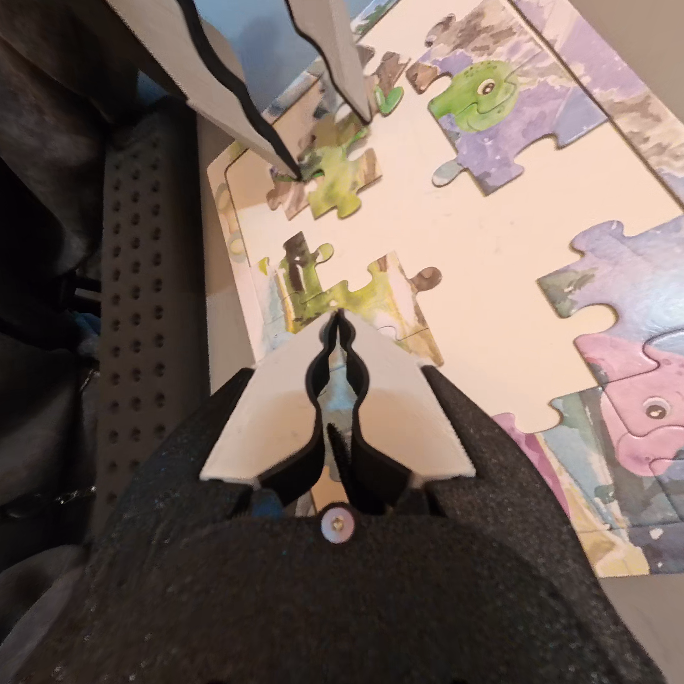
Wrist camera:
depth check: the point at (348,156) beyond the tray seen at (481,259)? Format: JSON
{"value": true}
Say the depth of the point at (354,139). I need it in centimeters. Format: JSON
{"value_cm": 16.9}
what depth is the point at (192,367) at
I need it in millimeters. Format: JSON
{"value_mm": 206}
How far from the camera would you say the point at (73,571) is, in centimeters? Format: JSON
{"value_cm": 19.5}
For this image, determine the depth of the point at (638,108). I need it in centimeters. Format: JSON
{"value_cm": 10.8}
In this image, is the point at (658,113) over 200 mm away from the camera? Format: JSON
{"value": false}
